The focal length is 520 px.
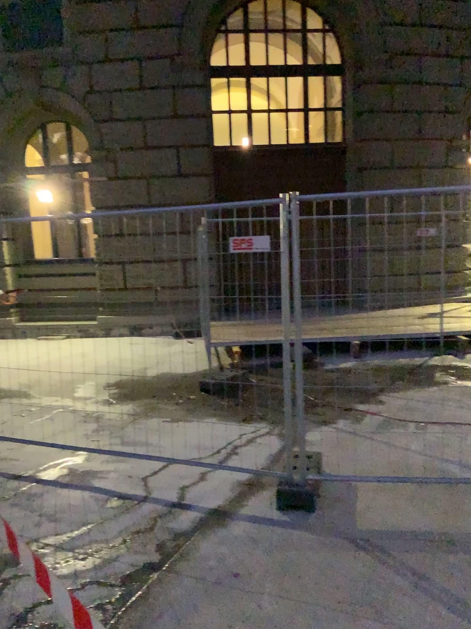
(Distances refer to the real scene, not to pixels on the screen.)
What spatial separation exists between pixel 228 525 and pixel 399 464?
1.42 meters

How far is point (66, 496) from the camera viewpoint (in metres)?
3.51

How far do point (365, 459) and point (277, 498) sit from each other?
87 centimetres

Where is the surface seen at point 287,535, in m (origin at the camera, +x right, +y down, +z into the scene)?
(0.30, 1.29, 2.96)

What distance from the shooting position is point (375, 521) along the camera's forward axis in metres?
3.07

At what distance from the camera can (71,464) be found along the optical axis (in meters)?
3.99

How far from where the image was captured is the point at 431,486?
3.43 meters

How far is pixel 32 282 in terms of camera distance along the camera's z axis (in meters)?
4.09

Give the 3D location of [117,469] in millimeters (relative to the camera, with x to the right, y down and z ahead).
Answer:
(-879, 1216, 3926)

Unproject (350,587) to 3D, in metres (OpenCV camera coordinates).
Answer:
(0.56, 1.34, 2.50)

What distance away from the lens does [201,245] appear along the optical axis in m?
3.47

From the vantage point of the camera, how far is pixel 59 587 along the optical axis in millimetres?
2564

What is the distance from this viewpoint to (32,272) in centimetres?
408

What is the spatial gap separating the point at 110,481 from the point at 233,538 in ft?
3.83

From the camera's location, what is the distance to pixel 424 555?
2721mm

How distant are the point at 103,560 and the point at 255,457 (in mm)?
1583
